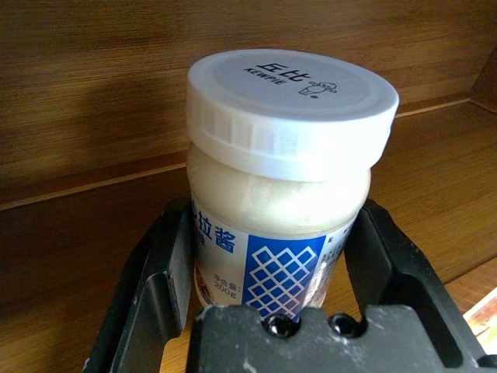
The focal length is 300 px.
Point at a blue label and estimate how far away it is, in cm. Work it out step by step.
Location: (280, 266)
Opposite edges: (244, 271), (311, 278)
Apparent size = sqrt((311 - 244)^2 + (278 - 271)^2) = 67 px
Physical size ≈ 1.9 cm
Depth = focal length * physical size / apparent size = 300 * 1.9 / 67 = 8.5 cm
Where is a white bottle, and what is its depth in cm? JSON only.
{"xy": [289, 127], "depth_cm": 5.7}
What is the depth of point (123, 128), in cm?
17.7
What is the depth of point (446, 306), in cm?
6.4
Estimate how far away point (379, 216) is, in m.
0.085
